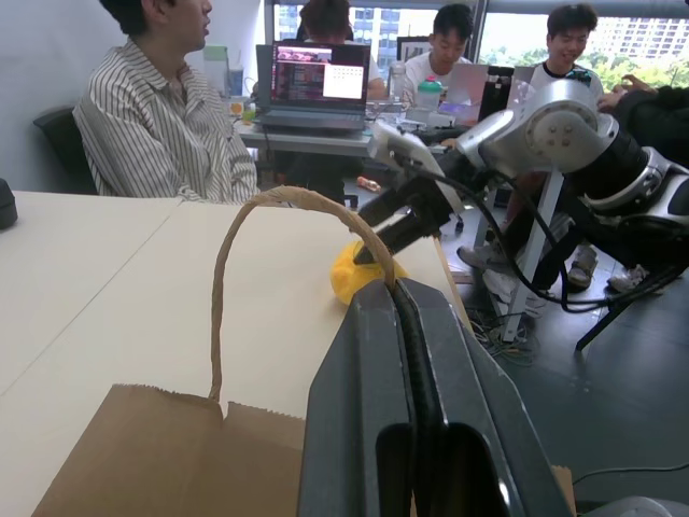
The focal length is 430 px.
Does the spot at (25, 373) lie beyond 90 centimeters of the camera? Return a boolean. false
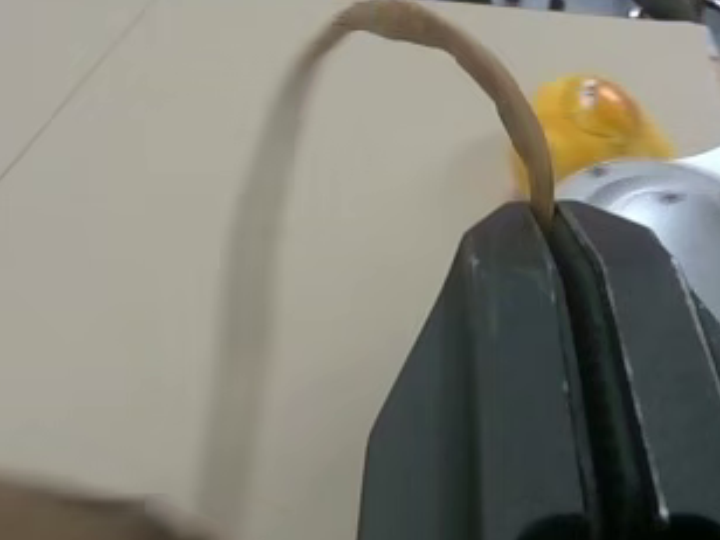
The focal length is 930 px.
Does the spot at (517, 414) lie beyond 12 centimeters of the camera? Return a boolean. false
